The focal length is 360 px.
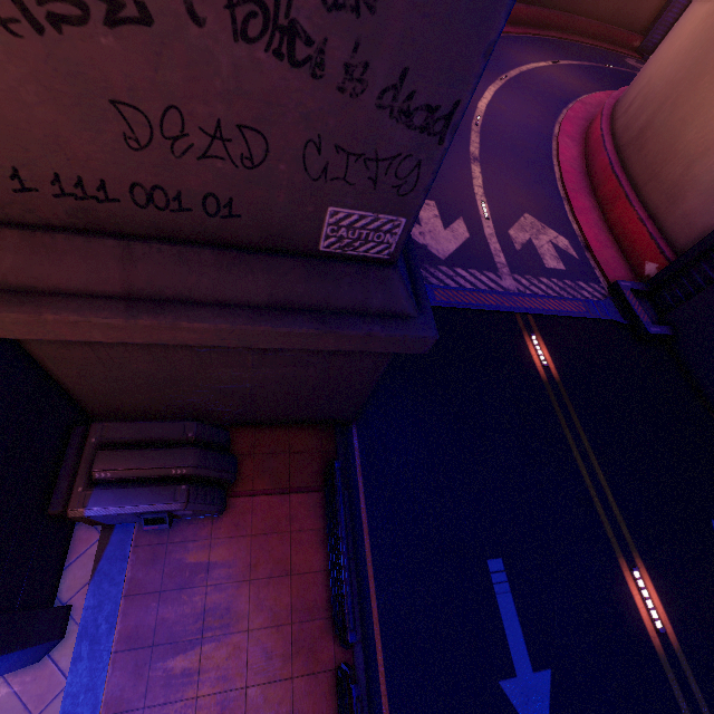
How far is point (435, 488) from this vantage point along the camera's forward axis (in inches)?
318

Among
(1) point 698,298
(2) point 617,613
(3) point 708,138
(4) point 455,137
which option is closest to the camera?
(2) point 617,613

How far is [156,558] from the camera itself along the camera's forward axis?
19.9ft

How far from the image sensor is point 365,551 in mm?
7059

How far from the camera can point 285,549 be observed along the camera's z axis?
21.6ft

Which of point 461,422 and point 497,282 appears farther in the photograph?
point 497,282

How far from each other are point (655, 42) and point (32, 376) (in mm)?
61567

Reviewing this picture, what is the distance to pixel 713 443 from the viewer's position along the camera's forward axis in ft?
36.0

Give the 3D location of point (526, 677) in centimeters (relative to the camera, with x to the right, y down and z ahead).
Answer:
(313, 594, 661)

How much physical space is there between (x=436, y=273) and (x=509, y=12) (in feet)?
31.3

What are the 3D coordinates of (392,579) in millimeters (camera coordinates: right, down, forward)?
(681, 4313, 6918)

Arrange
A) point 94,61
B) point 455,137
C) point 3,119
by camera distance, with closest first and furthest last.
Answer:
1. point 94,61
2. point 3,119
3. point 455,137

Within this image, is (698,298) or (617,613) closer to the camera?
(617,613)

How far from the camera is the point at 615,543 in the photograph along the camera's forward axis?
332 inches

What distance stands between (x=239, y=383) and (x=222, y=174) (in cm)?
347

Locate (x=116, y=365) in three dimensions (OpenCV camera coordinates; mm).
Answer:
(-3446, 120, 5117)

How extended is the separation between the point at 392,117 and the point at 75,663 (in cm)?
812

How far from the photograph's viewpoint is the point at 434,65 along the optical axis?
2801 mm

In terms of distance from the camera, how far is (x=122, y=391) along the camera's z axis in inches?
227

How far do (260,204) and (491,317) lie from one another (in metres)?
9.49

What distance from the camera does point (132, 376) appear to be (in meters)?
5.42

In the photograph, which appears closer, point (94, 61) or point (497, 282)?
point (94, 61)

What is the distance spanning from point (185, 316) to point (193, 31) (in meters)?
2.55
